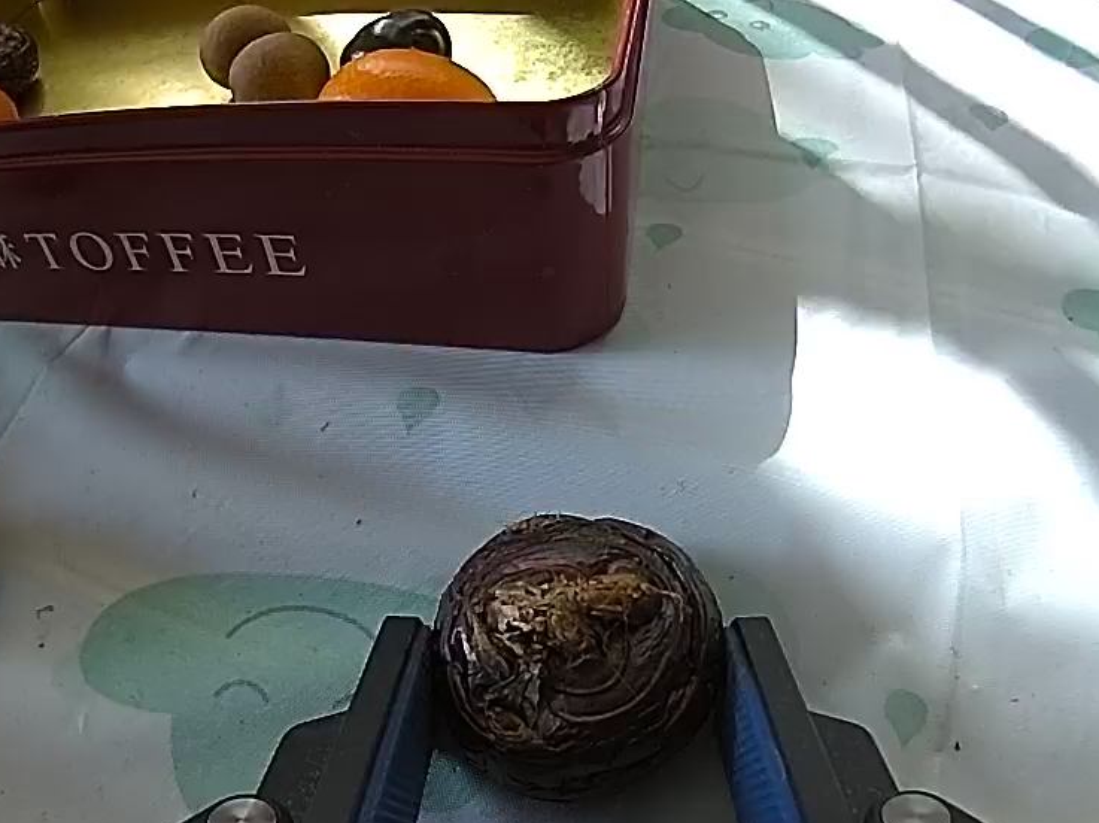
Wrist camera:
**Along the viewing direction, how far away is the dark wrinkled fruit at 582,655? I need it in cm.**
Roughly 10.6 cm.

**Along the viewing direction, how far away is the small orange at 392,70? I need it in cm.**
Roughly 17.2 cm.

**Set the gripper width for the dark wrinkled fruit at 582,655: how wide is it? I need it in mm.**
Around 35 mm, I'd say.

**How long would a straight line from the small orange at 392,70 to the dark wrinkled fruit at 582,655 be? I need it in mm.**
Best guess: 123 mm.

